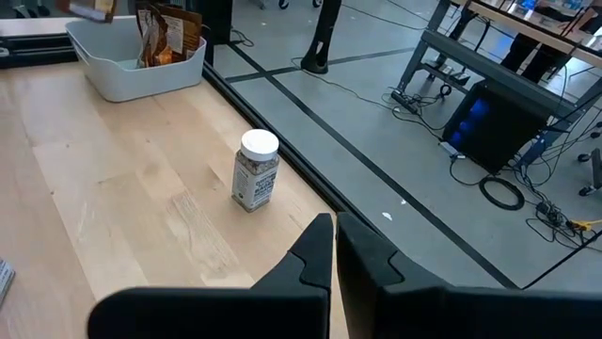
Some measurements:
At what distance from the camera does the white-lidded spice jar at (258, 159) appear? -> About 0.353 metres.
Could you tell me whether the white-lidded spice jar at (258, 159) would fit into a gap 0.033 metres wide? -> No.
